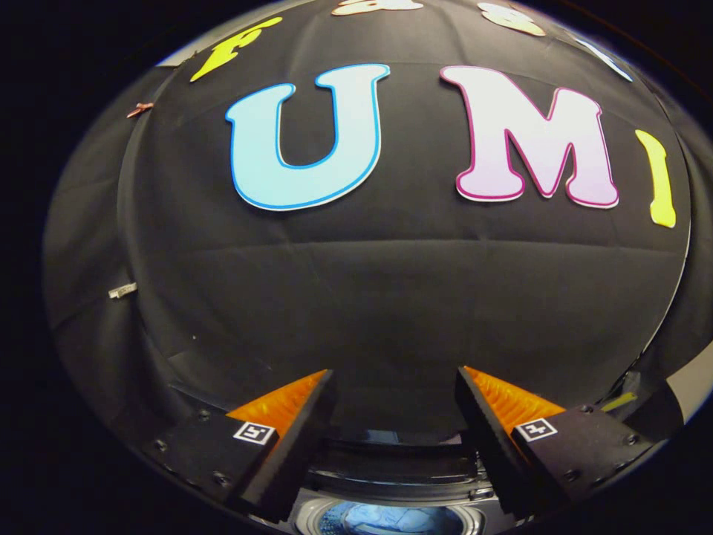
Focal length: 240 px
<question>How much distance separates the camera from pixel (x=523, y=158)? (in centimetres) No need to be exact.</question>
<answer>I'd say 29 centimetres.</answer>
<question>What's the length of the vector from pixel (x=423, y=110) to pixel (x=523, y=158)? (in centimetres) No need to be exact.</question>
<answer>Around 19 centimetres.</answer>
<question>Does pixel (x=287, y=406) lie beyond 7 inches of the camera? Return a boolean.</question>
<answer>False</answer>
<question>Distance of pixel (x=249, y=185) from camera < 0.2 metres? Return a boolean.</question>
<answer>False</answer>
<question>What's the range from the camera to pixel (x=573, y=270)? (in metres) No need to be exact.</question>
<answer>I'd say 0.32 metres.</answer>
